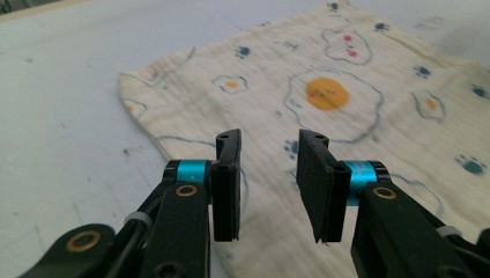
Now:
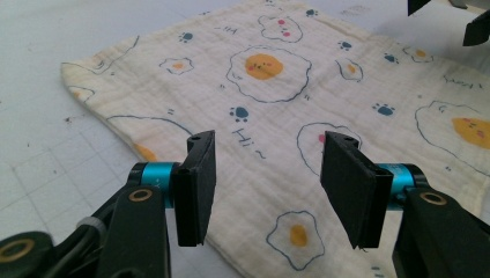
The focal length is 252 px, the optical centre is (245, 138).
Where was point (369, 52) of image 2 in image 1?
[453, 84]
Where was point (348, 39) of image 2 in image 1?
[426, 64]
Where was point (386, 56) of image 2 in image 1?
[474, 88]
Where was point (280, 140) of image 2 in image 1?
hidden
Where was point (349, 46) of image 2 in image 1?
[428, 73]
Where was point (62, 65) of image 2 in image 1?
[119, 77]
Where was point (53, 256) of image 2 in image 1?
on the gripper
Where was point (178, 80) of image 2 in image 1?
[232, 103]
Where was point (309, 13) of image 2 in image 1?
[378, 27]
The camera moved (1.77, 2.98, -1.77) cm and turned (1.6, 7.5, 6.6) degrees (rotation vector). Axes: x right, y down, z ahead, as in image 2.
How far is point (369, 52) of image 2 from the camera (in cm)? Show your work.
In image 1: (453, 84)
Lens distortion: small
Corrected for the turn = (453, 84) rotated by (-1.6, -7.5, -6.6) degrees = (395, 76)
Shift in x = 395 − 369 = 26 px
Pixels from centre = 395 − 245 = 150 px
Depth = (focal length × move right − pixels from centre × move ahead) / shift = (252 × 1.77 − 150 × (-1.77)) / 26 = (446.04 − (-265.5)) / 26 = 711.54 / 26 = 27.4 cm
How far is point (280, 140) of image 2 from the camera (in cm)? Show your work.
In image 1: hidden, so can't triangulate
Depth ≈ 17.4 cm
